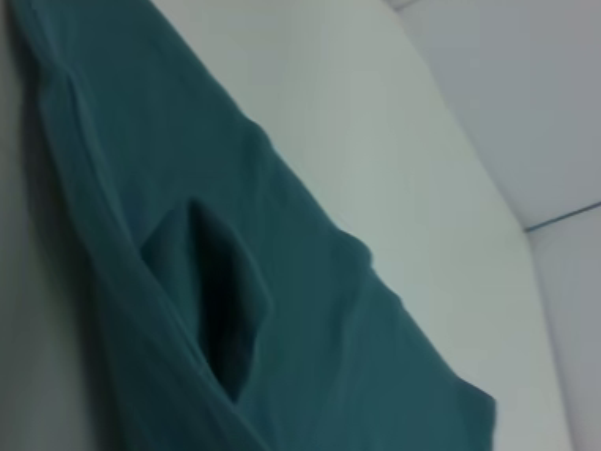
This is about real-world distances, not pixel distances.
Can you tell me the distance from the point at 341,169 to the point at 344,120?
0.193ft

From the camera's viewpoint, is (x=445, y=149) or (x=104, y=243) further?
(x=445, y=149)

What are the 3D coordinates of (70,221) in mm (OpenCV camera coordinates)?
(-86, -2, 357)

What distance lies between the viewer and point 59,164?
360 millimetres

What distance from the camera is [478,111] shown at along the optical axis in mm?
1083

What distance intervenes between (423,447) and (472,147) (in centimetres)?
56.7

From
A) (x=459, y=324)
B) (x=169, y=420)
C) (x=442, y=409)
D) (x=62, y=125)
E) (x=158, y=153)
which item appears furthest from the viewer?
(x=459, y=324)

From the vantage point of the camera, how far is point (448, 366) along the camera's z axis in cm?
72.3

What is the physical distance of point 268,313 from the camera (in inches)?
18.66

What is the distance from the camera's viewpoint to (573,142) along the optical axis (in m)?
1.119

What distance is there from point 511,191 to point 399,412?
627 mm

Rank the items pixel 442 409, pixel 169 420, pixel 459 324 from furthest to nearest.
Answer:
pixel 459 324 > pixel 442 409 > pixel 169 420

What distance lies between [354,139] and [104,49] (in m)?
0.325

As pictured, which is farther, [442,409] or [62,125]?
[442,409]

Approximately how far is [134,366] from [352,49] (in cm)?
53.8

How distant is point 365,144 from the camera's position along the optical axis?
29.43 inches

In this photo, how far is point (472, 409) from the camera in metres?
0.719

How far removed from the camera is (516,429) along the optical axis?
84.6 cm

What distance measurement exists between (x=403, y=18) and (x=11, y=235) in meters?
0.725

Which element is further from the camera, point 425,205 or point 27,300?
point 425,205

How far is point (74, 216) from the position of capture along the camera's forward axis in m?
0.353

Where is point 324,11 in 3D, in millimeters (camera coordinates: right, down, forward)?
(18, -167, 775)

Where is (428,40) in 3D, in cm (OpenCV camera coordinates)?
(12.8, -18.8, 101.3)
